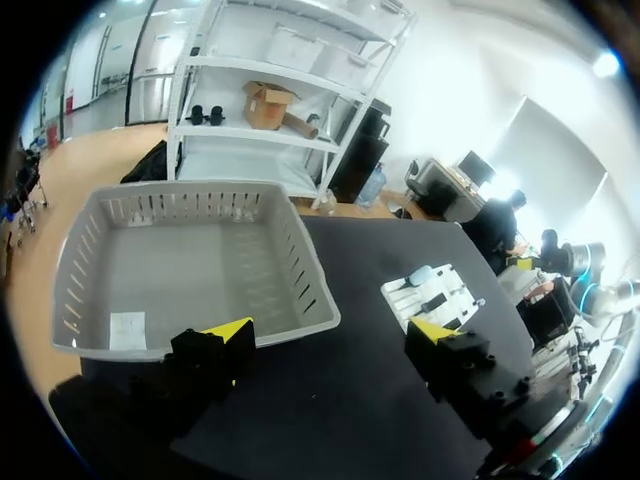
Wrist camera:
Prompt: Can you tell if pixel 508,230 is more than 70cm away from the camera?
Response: yep

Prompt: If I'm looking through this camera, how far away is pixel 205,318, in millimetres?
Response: roughly 219mm

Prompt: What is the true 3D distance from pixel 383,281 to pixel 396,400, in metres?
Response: roughly 0.217m

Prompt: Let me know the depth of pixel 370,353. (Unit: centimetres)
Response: roughly 26.7cm

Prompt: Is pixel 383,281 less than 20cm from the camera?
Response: nope

